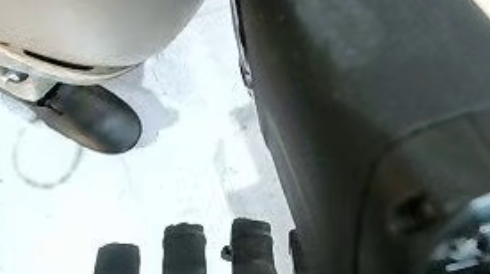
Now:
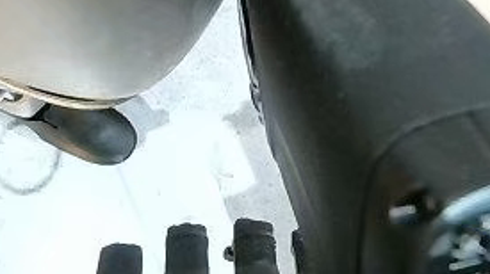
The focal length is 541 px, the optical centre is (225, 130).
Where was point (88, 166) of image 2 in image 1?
[91, 154]
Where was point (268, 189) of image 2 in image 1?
[272, 185]
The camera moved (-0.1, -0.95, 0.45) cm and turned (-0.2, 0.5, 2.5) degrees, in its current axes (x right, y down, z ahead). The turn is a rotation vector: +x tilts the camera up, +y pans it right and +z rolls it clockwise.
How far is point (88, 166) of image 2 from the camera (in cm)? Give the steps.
In image 1: (91, 154)
Lens distortion: small
Corrected for the turn = (91, 154) rotated by (0.2, -0.5, -2.5) degrees = (87, 158)
Shift in y = 158 - 166 = -8 px, too small to triangulate
Depth: about 68.9 cm
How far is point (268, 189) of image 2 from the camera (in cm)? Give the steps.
In image 1: (272, 185)
Lens distortion: small
Corrected for the turn = (272, 185) rotated by (0.2, -0.5, -2.5) degrees = (270, 181)
Shift in y = 181 - 189 = -8 px, too small to triangulate
Depth: about 77.4 cm
